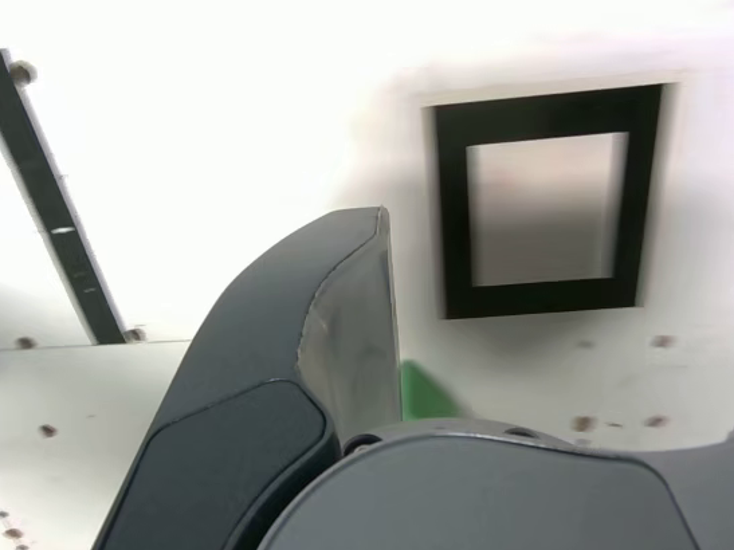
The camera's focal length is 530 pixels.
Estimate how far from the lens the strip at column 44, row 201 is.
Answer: I'd estimate 9.8 inches.
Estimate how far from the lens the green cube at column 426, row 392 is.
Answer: I'd estimate 11.2 inches.
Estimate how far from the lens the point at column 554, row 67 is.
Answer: I'd estimate 8.0 inches.
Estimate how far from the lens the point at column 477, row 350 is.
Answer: I'd estimate 10.8 inches.
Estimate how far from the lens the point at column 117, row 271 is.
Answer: I'd estimate 10.4 inches.
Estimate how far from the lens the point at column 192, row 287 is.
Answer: I'd estimate 10.5 inches.
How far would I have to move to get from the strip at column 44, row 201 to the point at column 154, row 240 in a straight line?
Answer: Straight line: 2.1 inches.
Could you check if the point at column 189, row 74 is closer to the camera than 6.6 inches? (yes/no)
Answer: No.
